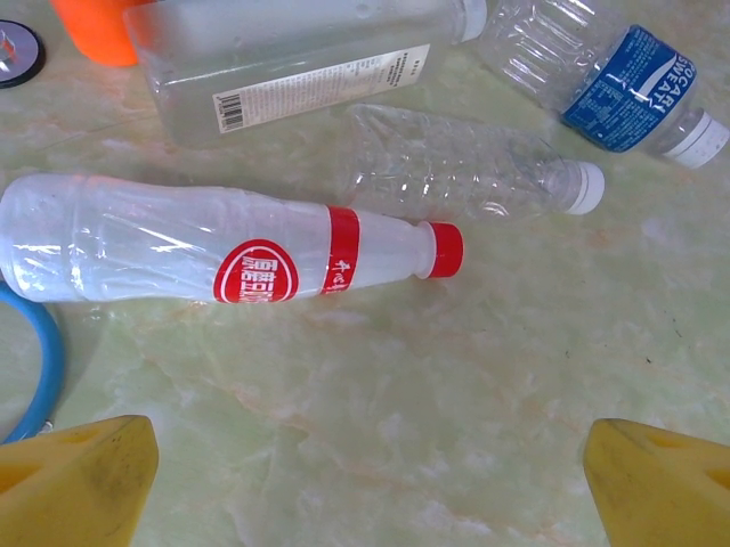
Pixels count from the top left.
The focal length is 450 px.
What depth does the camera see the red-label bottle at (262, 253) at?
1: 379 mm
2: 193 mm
2
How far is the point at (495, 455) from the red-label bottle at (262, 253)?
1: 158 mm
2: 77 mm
1
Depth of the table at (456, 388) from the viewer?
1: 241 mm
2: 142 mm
1
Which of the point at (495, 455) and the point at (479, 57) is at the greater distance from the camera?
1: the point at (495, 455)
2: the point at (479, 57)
2
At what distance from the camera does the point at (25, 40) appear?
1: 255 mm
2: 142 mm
1
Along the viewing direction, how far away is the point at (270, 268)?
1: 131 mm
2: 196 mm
2
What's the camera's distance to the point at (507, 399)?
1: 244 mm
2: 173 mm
1
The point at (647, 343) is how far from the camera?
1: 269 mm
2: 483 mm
1
